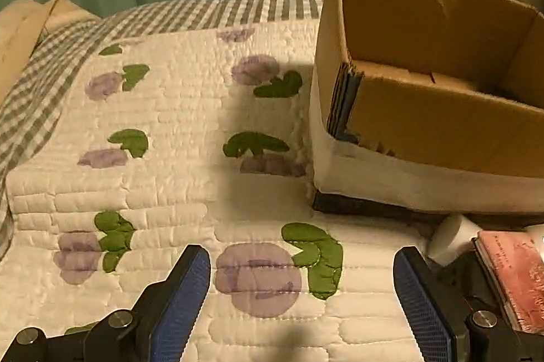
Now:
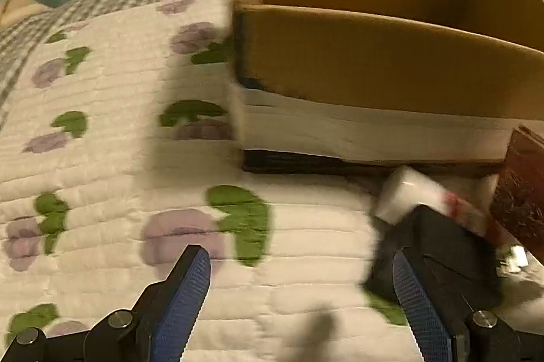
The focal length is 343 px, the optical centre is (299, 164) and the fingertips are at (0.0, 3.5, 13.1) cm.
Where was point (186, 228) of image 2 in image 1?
[261, 260]
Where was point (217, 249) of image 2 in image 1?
[292, 282]
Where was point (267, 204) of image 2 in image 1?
[338, 243]
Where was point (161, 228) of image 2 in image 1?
[236, 258]
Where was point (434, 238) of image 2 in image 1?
[484, 281]
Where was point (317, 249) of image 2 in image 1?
[381, 286]
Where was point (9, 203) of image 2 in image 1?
[64, 215]
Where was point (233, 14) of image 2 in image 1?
[335, 72]
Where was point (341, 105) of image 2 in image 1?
[413, 161]
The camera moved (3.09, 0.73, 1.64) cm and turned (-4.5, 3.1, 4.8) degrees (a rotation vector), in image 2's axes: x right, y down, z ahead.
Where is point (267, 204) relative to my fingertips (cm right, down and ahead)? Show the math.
In image 1: (338, 243)
Lens distortion: small
With the camera's turn undone = (338, 243) rotated by (4.5, -3.1, -4.8) degrees = (324, 212)
Parallax in x = 324 − 267 = 57 px
Pixels from centre = 324 − 299 = 25 px
Depth = (focal length × move right − pixels from centre × move ahead) / parallax = (343 × 3.09 − 25 × 1.64) / 57 = (1059.87 − 41) / 57 = 1018.87 / 57 = 17.9 cm
Right of the camera = (x − centre x) × depth / focal length = (267 − 299) × 17.9 / 343 = -1.7 cm
Down from the camera = (y − centre y) × depth / focal length = (204 − 164) × 17.9 / 343 = 2.1 cm
From the fingertips = (right, down, depth) − fingertips = (-1.7, 2.1, 17.9) − (0.0, 3.5, 13.1) = (-1.7, -1.4, 4.8) cm
Between the fingers? no
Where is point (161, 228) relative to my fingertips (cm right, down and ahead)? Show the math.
In image 1: (236, 258)
Lens distortion: too large to triangulate
Estimated depth ≈ 16.4 cm
Right of the camera ≈ -7.1 cm
Down from the camera ≈ 3.3 cm
From the fingertips = (right, down, depth) − fingertips = (-7.1, 3.3, 16.4) − (0.0, 3.5, 13.1) = (-7.1, -0.2, 3.3) cm
Between the fingers? no
